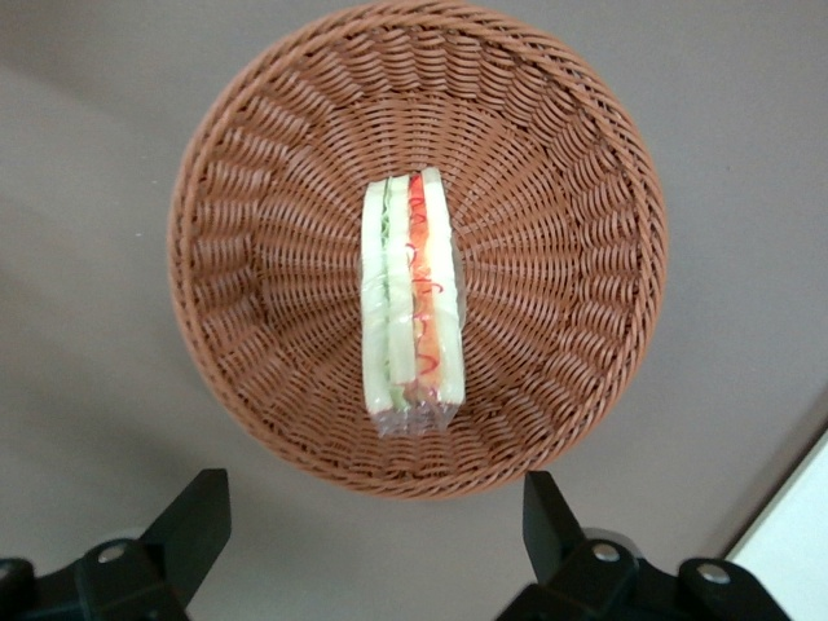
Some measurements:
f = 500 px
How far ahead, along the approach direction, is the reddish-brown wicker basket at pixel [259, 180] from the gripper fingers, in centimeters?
Roughly 18.0 cm ahead of the tips.
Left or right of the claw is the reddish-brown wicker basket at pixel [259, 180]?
I'd say left.
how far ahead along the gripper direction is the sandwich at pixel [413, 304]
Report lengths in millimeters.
89 mm along the approach axis.
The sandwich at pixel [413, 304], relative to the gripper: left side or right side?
For the sandwich at pixel [413, 304], it's right.
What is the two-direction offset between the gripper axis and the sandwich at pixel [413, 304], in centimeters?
Move 1.1 cm right and 4.4 cm up.
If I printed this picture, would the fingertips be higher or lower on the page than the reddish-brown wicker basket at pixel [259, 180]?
In the picture, the fingertips appear lower than the reddish-brown wicker basket at pixel [259, 180].
